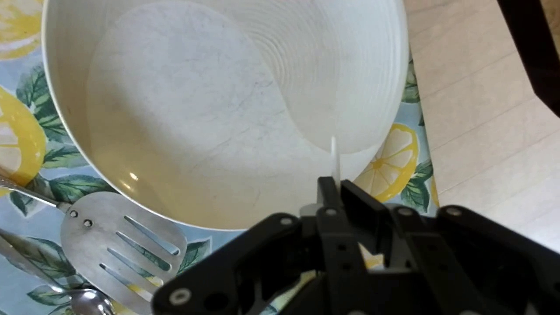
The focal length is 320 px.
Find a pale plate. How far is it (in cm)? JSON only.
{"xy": [197, 110], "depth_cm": 22.1}
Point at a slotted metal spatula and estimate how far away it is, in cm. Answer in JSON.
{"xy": [110, 228], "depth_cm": 23.2}
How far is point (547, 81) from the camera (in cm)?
41.6
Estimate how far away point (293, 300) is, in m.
0.089
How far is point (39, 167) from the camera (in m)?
0.216
